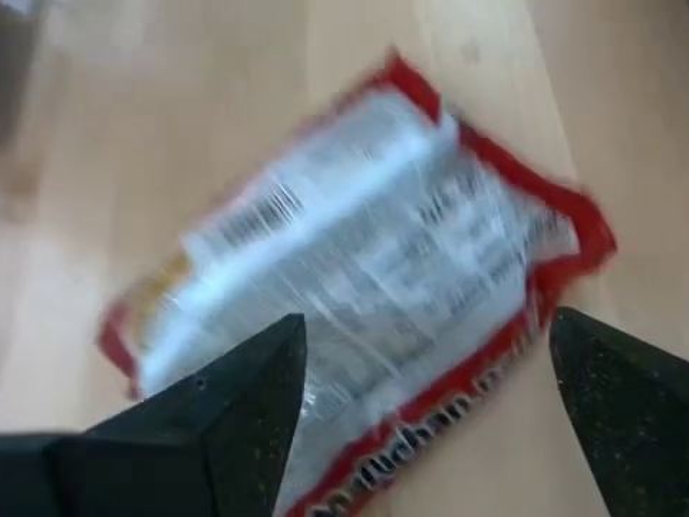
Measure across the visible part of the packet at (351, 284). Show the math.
Actual span ~ 9.9 cm
Endpoints: (253, 181), (470, 409)
Span in the image = sqrt((470 - 253)**2 + (409 - 181)**2) = 315 px
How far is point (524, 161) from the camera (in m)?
0.160
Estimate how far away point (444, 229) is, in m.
0.129
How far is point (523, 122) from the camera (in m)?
0.166
